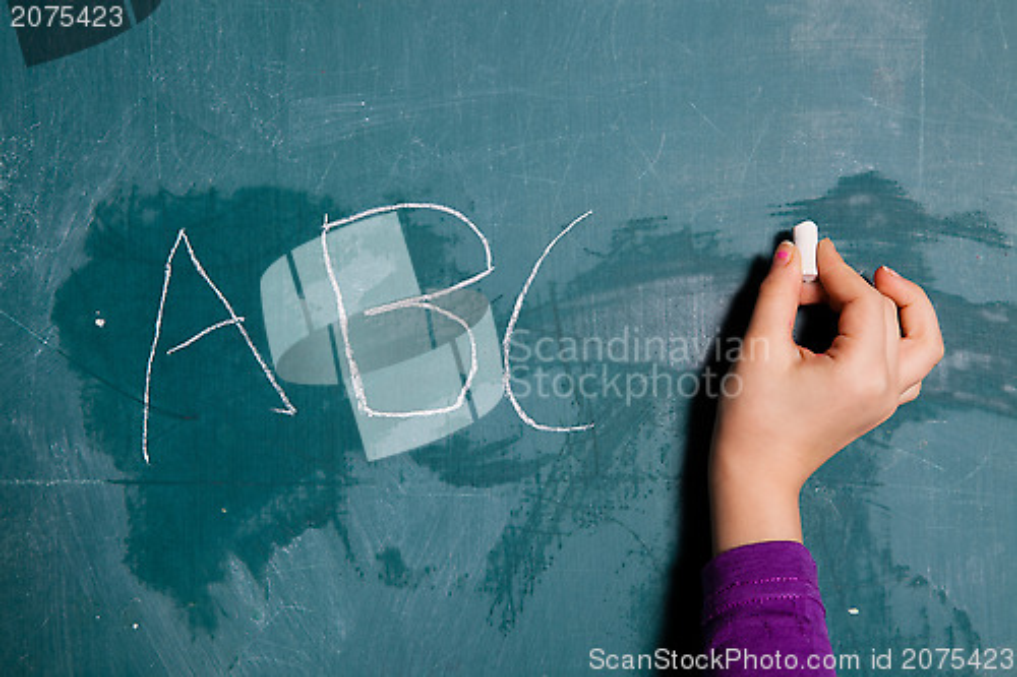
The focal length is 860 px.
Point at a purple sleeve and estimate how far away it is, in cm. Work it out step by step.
Pixel: (765, 612)
Opposite edges: (737, 547), (792, 673)
Apparent span = sqrt((792 - 737)^2 + (673 - 547)^2) = 137 px
True span: about 6.2 cm
Depth = focal length * true span / apparent span = 860 * 6.2 / 137 = 38.9 cm
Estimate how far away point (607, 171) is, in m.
0.474
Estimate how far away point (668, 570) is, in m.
0.471
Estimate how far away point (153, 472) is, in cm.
48.6
